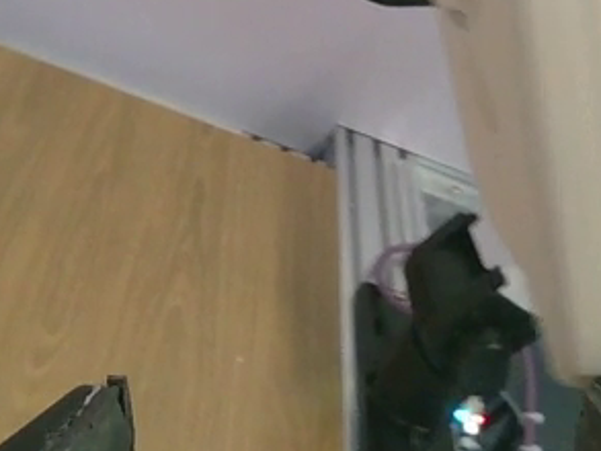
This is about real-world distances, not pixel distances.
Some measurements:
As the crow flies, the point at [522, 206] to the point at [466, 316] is 378 millimetres.
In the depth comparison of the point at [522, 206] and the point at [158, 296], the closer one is the point at [522, 206].
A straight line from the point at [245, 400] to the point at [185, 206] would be 171 millimetres long.
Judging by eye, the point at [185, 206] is 629 millimetres from the camera.
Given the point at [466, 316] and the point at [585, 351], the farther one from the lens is the point at [466, 316].
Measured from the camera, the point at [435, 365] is 495 millimetres away.
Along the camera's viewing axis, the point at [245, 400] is 527 millimetres out.
